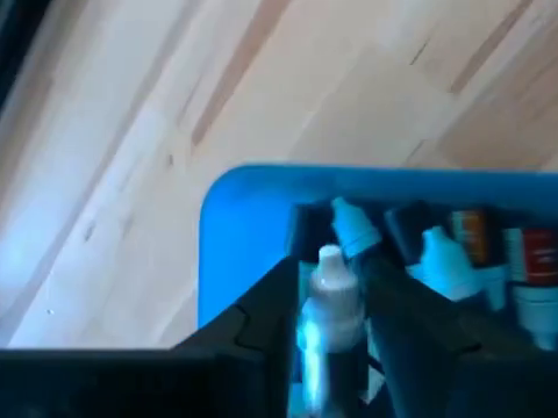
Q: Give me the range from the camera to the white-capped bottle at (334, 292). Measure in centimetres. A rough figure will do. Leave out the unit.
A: 10
